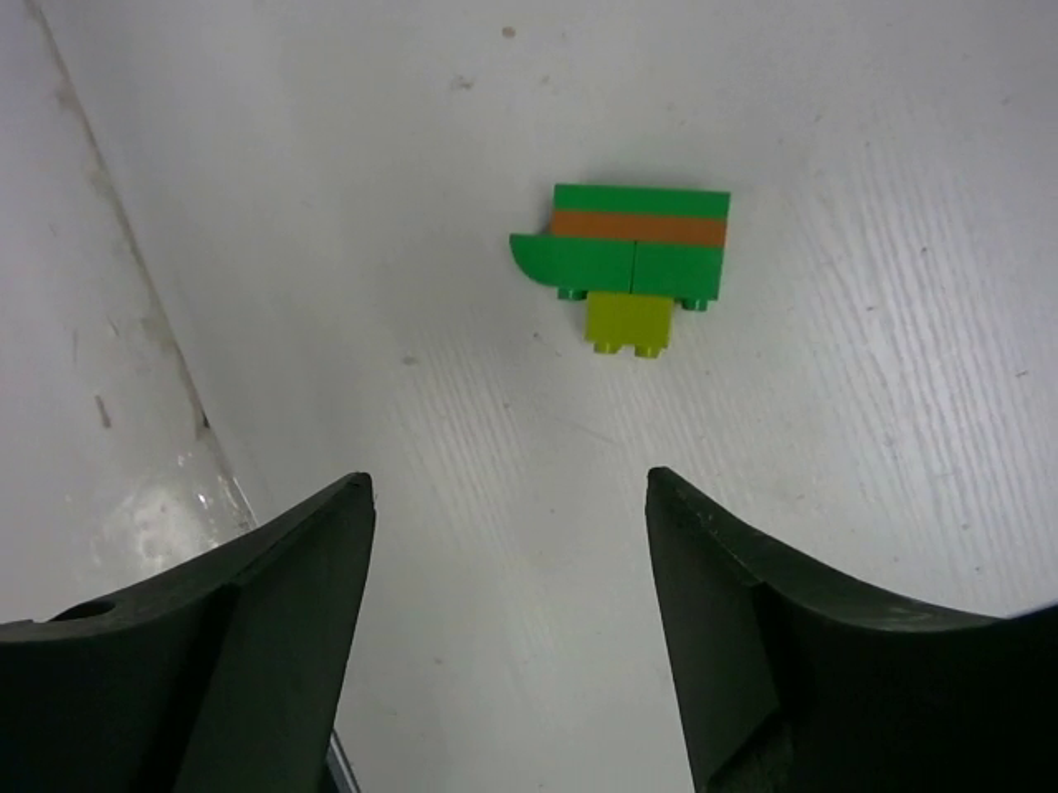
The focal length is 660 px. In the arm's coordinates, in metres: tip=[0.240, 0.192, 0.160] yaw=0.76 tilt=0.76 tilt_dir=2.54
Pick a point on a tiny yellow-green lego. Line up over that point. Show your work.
Tiny yellow-green lego: at (622, 318)
Spot straight below the gripper: (581, 401)
Gap right in the image ≈ 0.020 m
Gap up in the image ≈ 0.037 m
Image right, in the arm's axes = (cos(yaw), sin(yaw)) = (cos(0.76), sin(0.76)) = (0.725, 0.689)
Image up, in the arm's axes = (-sin(yaw), cos(yaw)) = (-0.689, 0.725)
Move = gap right * image right + gap up * image up = 0.020 * (0.725, 0.689) + 0.037 * (-0.689, 0.725) = (-0.011, 0.041) m
Goal = tip + move = (0.240, 0.192) + (-0.011, 0.041) = (0.229, 0.233) m
Length of the move = sqrt((-0.011)^2 + 0.041^2) = 0.042 m
Lined up already (within 0.02 m)? 0.042 >= 0.02, so no
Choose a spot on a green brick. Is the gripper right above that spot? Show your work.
Green brick: at (571, 197)
Spot straight below the gripper: (581, 401)
Gap right in the image ≈ 0.001 m
Gap up in the image ≈ 0.081 m
Image right, in the arm's axes = (cos(yaw), sin(yaw)) = (cos(0.76), sin(0.76)) = (0.725, 0.689)
Image up, in the arm's axes = (-sin(yaw), cos(yaw)) = (-0.689, 0.725)
Move = gap right * image right + gap up * image up = 0.001 * (0.725, 0.689) + 0.081 * (-0.689, 0.725) = (-0.055, 0.059) m
Goal = tip + move = (0.240, 0.192) + (-0.055, 0.059) = (0.185, 0.251) m
Length of the move = sqrt((-0.055)^2 + 0.059^2) = 0.081 m
Lined up (within 0.02 m)? 0.081 >= 0.02, so no
